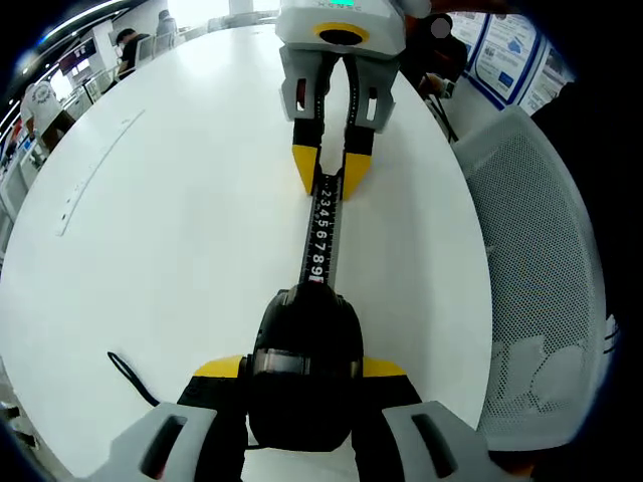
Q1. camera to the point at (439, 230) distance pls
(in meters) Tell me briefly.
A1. Depth: 0.196m.

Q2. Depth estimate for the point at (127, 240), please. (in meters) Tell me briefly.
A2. It's roughly 0.162m from the lens.

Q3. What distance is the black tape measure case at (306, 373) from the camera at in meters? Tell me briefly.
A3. Maybe 0.067m.

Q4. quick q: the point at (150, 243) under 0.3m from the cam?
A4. yes

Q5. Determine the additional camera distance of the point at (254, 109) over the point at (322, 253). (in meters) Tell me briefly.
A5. Estimated 0.083m.

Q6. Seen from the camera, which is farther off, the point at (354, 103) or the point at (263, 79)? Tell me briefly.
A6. The point at (263, 79), I'd say.

